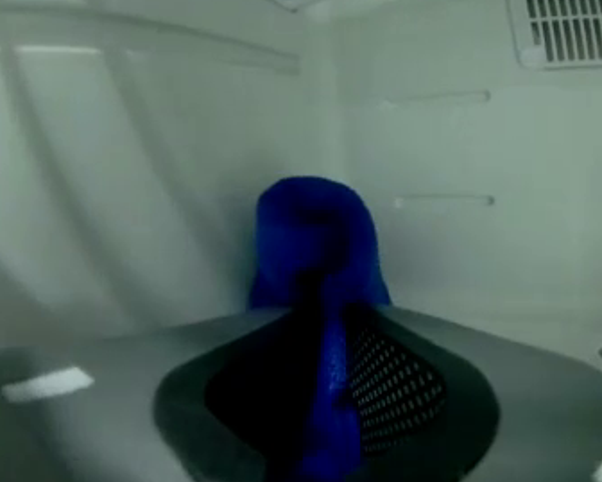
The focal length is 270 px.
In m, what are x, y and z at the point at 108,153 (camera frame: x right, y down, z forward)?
(-0.059, -0.023, 0.071)

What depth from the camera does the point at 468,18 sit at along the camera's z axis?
0.095 m

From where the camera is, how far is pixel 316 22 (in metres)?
0.136

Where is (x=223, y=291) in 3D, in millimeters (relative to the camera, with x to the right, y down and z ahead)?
(-33, 22, 119)

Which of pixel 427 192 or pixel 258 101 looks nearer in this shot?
pixel 258 101

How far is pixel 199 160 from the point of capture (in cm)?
9.9

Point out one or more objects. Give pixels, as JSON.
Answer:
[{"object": "blue cloth", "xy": [314, 237]}]

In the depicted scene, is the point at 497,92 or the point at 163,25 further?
the point at 497,92

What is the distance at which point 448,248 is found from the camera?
0.156 meters

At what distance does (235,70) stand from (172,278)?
8.9 centimetres

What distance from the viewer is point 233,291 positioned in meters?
0.124

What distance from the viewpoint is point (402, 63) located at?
0.409 ft

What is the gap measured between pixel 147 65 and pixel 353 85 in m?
0.118

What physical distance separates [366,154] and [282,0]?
106 millimetres

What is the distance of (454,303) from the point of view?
169mm

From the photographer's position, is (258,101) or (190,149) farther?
(258,101)

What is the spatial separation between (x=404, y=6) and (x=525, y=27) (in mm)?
71

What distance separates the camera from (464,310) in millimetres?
167
